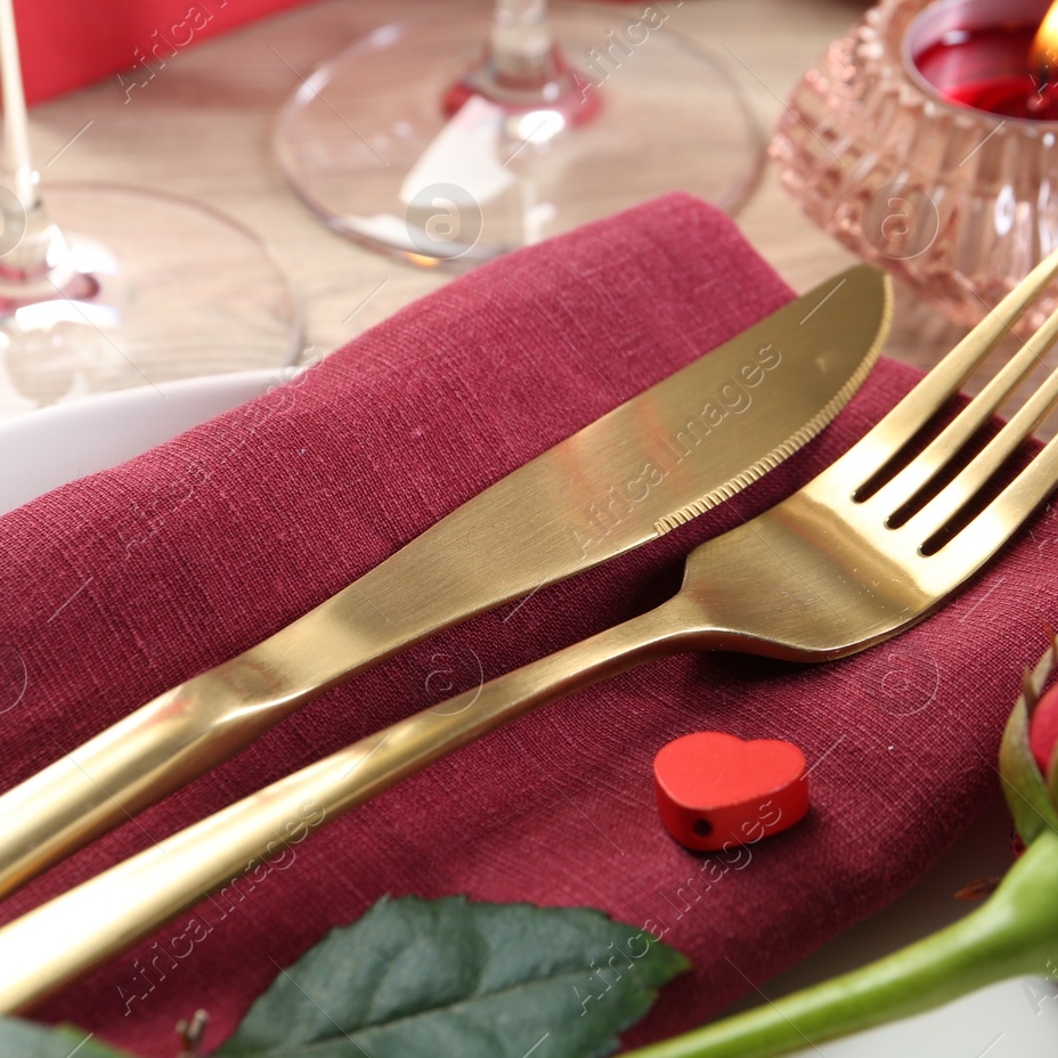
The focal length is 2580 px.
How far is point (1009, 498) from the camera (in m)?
0.320
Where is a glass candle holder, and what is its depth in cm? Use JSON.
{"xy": [1015, 157], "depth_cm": 37.3}
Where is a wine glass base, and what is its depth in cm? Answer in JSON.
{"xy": [511, 152], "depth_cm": 43.8}
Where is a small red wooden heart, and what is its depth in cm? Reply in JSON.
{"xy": [730, 789], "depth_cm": 28.4}
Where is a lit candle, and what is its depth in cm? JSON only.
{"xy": [1036, 54], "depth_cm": 37.4}
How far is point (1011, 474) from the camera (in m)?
0.328
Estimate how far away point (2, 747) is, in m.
0.286
